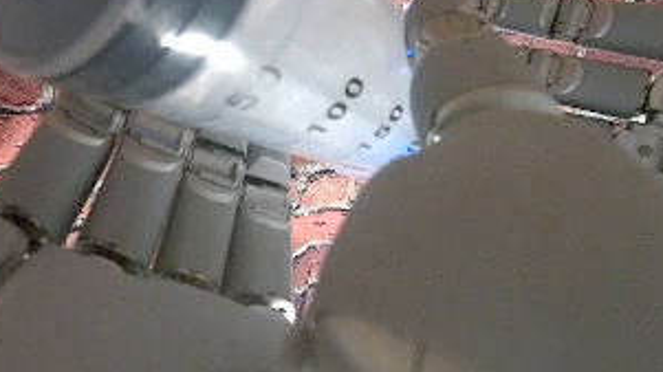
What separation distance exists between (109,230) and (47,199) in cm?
1.4

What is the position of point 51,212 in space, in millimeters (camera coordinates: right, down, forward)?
(-54, 5, 86)

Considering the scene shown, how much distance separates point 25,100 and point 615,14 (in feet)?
1.657

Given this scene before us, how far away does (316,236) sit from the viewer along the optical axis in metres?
0.774

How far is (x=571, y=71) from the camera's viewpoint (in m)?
0.216

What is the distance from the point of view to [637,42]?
21.5cm

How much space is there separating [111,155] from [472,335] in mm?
85

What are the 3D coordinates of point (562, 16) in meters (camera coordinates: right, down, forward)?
(0.089, -0.063, 0.221)

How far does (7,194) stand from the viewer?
8.3 centimetres

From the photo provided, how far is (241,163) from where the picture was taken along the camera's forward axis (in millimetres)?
128

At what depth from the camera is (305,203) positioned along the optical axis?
0.728m

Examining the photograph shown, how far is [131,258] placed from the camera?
0.095 metres

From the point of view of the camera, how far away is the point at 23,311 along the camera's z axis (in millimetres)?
57

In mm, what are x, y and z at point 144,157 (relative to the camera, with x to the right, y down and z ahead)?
(-44, -6, 108)

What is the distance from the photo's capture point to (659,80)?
0.211 meters

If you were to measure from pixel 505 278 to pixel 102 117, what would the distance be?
0.291 ft

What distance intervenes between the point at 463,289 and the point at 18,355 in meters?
0.051
